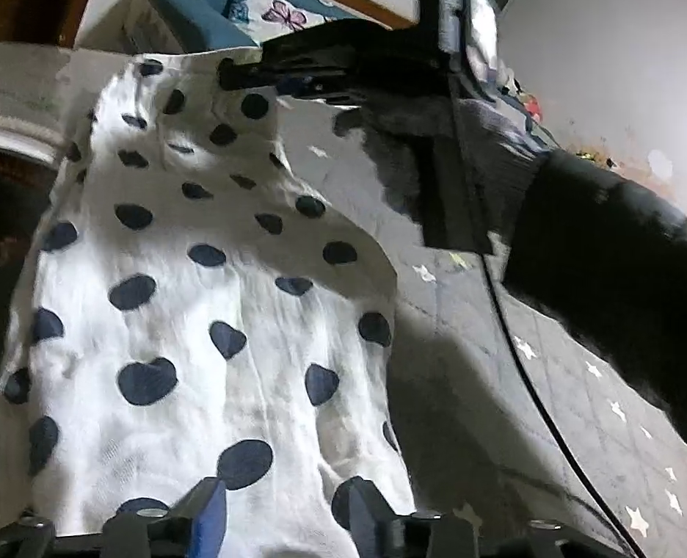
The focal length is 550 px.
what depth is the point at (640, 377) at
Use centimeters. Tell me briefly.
The distance from the camera to the point at (640, 377) is 27 centimeters.
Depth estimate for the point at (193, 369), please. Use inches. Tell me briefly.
The distance from the camera to the point at (193, 369) is 8 inches.
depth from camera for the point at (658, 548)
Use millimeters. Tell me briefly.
The point at (658, 548) sits 291 millimeters from the camera.
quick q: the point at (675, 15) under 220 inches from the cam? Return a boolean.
true
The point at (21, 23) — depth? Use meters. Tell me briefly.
Seen from the camera, the point at (21, 23) lies at a depth of 1.80 meters.
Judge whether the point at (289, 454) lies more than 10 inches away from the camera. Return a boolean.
false
